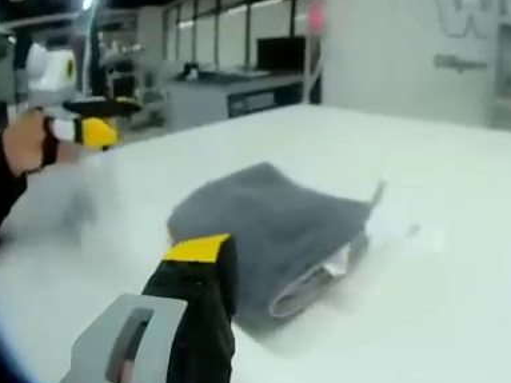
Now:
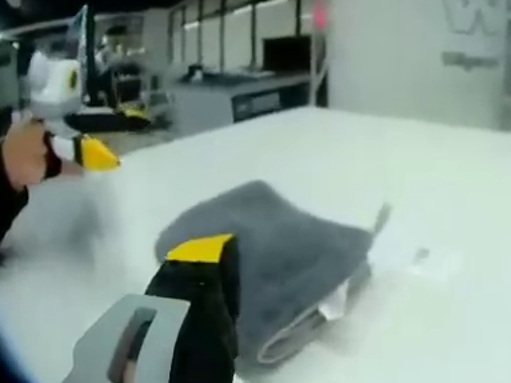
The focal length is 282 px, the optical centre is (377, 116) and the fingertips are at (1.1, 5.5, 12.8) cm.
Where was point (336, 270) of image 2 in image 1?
[338, 236]
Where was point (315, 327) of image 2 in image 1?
[319, 287]
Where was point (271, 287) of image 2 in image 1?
[281, 247]
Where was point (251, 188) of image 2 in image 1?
[257, 169]
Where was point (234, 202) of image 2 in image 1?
[242, 179]
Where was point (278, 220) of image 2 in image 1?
[282, 194]
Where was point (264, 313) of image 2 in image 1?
[275, 268]
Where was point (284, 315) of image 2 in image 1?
[294, 270]
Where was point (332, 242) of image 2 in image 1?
[333, 212]
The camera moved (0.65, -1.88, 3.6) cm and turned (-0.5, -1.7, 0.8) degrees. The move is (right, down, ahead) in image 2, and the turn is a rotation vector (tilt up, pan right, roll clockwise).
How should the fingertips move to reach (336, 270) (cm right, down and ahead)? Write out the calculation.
Same point in image 1: (338, 236)
Lens distortion: too large to triangulate
Depth ≈ 19.1 cm
Right of the camera ≈ -3.1 cm
Down from the camera ≈ 11.7 cm
Offset = (right, down, depth) - fingertips = (-3.1, 11.7, 19.1) - (1.1, 5.5, 12.8) = (-4.2, 6.2, 6.3) cm
Between the fingers? no
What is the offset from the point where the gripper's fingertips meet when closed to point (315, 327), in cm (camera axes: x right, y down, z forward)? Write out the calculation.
Same point in image 1: (319, 287)
Lens distortion: too large to triangulate
Depth ≈ 16.8 cm
Right of the camera ≈ -4.8 cm
Down from the camera ≈ 16.2 cm
Offset = (right, down, depth) - fingertips = (-4.8, 16.2, 16.8) - (1.1, 5.5, 12.8) = (-5.9, 10.7, 4.0) cm
Between the fingers? no
